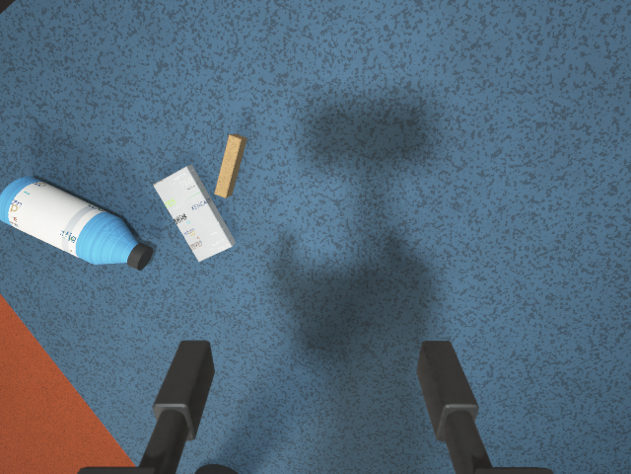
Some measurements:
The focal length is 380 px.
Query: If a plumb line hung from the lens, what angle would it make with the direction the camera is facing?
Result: 20°
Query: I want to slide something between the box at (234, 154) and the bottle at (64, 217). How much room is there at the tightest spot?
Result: 105 mm
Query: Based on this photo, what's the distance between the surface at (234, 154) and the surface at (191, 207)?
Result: 84 mm
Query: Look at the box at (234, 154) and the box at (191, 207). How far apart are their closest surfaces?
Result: 16 mm
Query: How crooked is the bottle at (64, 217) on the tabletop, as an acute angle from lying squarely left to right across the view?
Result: 24°
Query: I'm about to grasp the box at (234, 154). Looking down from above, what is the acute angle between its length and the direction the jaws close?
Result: 71°
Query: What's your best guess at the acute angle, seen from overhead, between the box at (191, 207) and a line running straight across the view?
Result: 63°
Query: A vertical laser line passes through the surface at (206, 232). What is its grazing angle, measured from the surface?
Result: 90°
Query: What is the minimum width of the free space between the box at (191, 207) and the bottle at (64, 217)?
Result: 40 mm
